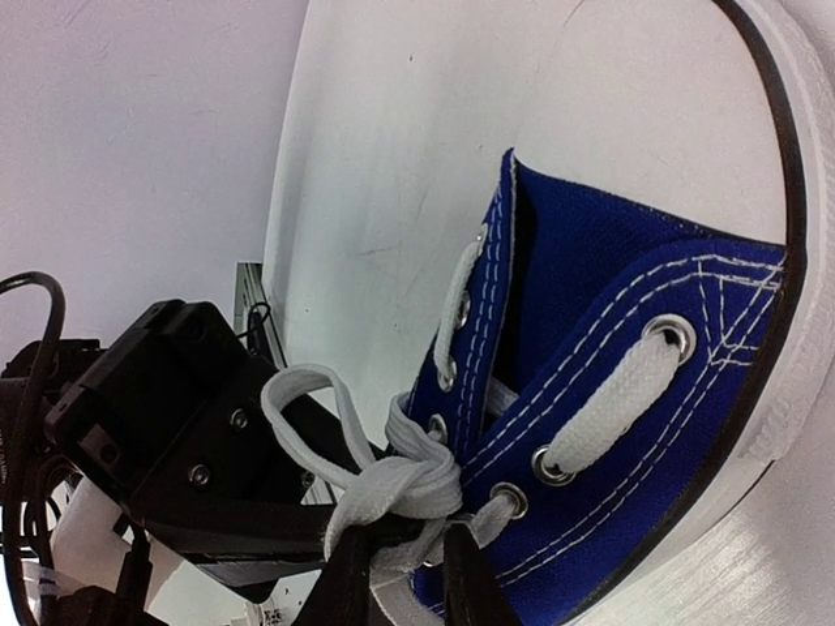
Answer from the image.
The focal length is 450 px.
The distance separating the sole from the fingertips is 8.2 centimeters.
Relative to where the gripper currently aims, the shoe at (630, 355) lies 3.4 centimeters right and 5.1 centimeters up.
